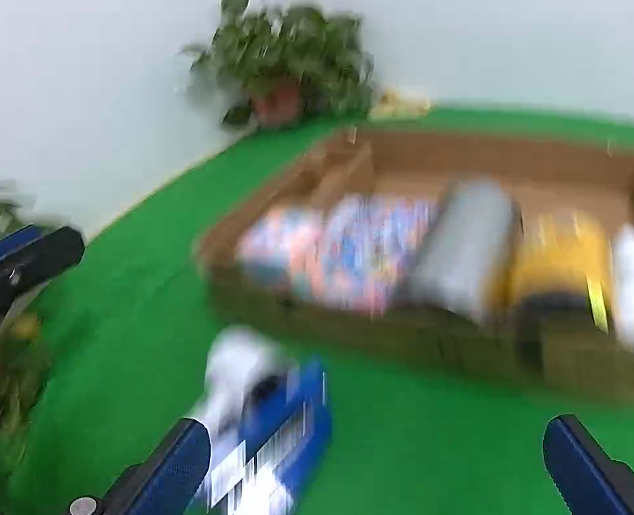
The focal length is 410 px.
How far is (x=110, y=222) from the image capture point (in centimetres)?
82.3

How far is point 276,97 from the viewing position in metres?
0.965

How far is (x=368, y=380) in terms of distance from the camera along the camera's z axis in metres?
0.313

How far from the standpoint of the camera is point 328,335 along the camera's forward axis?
337mm

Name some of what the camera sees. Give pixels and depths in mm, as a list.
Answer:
- cardboard box (604, 371): 211 mm

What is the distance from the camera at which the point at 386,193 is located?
560 mm

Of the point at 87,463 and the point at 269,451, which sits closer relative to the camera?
the point at 269,451

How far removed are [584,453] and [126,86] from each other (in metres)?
0.964

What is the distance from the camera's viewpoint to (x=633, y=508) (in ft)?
0.159

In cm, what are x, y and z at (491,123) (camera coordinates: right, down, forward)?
(35.5, -29.1, 76.8)

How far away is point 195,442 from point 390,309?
0.203 m

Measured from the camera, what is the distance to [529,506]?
0.192 meters

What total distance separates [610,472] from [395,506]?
196 mm

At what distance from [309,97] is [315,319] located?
2.800 feet

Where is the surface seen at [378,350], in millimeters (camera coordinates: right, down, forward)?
(48, 73, 314)

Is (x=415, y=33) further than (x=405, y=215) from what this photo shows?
Yes

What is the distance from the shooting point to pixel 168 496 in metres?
0.079

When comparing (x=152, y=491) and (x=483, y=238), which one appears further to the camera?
(x=483, y=238)
